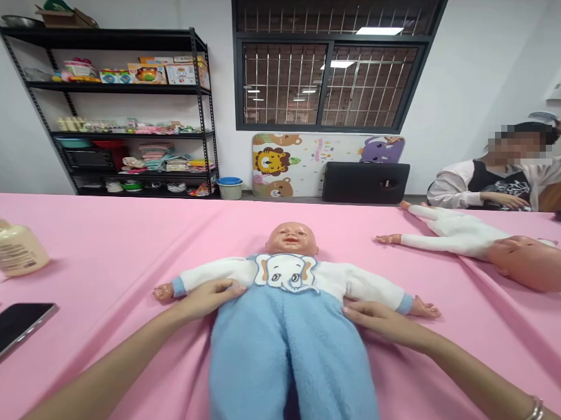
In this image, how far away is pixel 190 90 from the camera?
1.613 meters

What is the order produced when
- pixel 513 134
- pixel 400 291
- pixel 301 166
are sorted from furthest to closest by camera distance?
pixel 301 166 → pixel 513 134 → pixel 400 291

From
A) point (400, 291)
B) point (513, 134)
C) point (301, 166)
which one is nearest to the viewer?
point (400, 291)

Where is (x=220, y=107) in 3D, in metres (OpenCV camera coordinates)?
(-0.573, -1.299, 1.960)

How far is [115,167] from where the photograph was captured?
7.099 feet

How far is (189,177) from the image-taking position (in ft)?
7.421

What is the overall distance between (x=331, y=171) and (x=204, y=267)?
2.233 metres

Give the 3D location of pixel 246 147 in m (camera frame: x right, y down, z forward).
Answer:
(-0.350, -0.841, 2.132)

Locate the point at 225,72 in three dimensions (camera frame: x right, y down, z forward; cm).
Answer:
(-47.7, -160.0, 176.4)

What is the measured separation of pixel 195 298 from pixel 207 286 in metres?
0.032

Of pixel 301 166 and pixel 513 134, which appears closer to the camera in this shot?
pixel 513 134

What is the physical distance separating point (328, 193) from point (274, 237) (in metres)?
2.160

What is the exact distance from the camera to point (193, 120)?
6.744ft

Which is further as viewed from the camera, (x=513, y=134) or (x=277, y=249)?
(x=513, y=134)

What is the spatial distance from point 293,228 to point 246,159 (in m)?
1.928

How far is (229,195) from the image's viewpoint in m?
2.328

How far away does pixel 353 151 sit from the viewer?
7.745 feet

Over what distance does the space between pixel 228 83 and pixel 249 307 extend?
2307 mm

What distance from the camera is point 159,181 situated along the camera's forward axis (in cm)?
231.9

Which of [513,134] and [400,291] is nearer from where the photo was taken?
[400,291]

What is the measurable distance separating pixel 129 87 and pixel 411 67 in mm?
2544

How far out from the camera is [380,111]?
2388mm

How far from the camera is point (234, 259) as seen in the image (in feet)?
1.483
